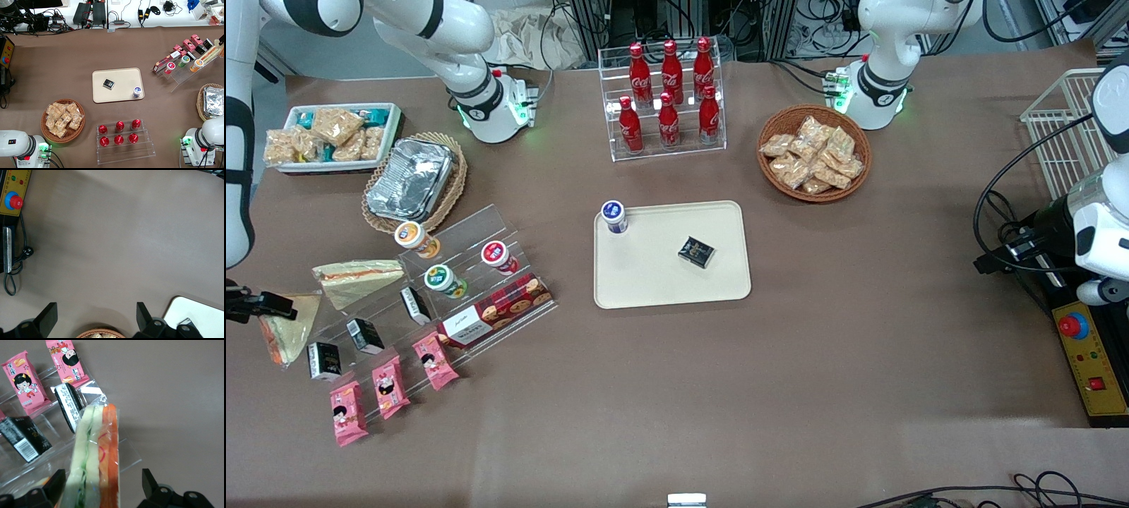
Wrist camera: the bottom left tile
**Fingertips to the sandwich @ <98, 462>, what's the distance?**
25 millimeters.

